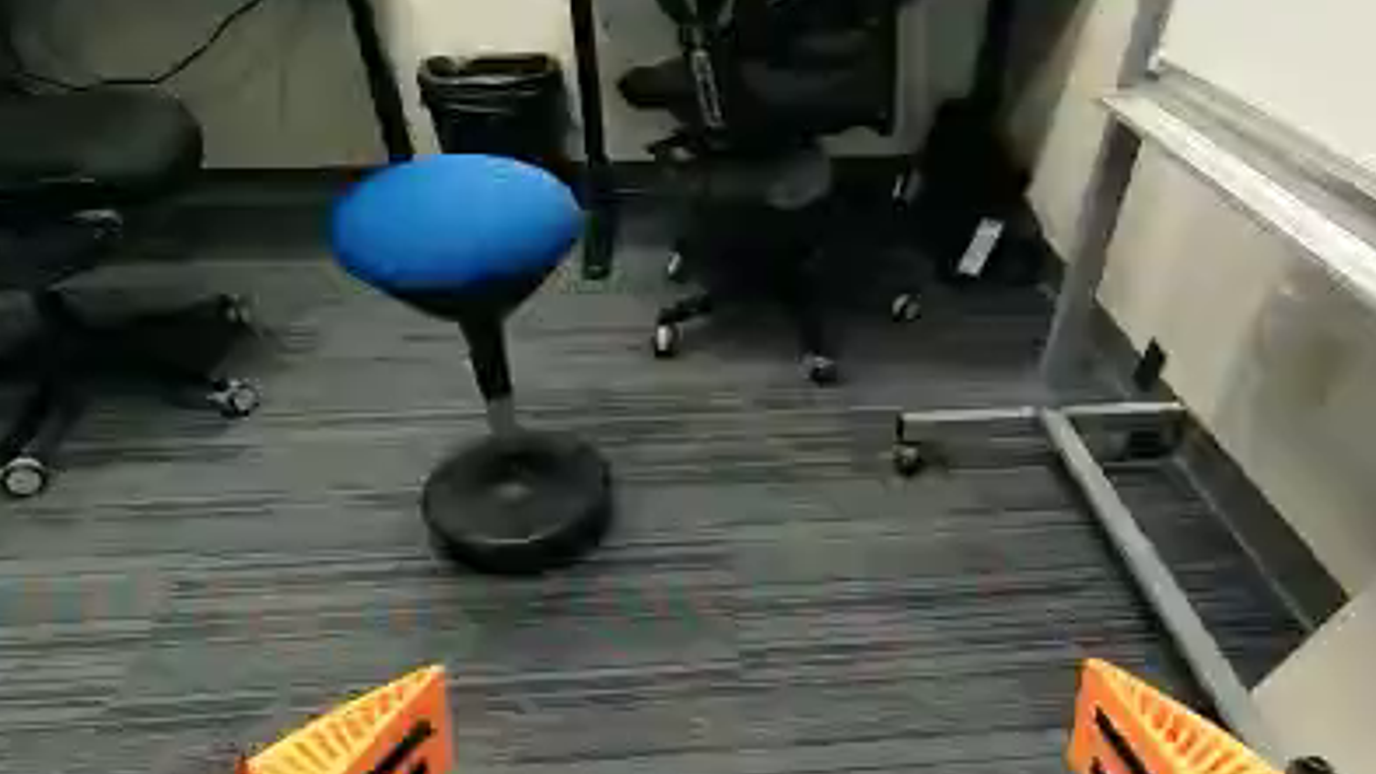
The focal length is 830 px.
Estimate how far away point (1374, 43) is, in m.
0.787
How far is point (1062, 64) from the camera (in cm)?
206.2
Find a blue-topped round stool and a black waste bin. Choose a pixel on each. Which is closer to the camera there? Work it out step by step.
Blue-topped round stool: pixel (453, 225), depth ≈ 104.4 cm
Black waste bin: pixel (498, 110), depth ≈ 222.9 cm
Depths: 104.4 < 222.9
Closer: blue-topped round stool
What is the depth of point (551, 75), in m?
2.285
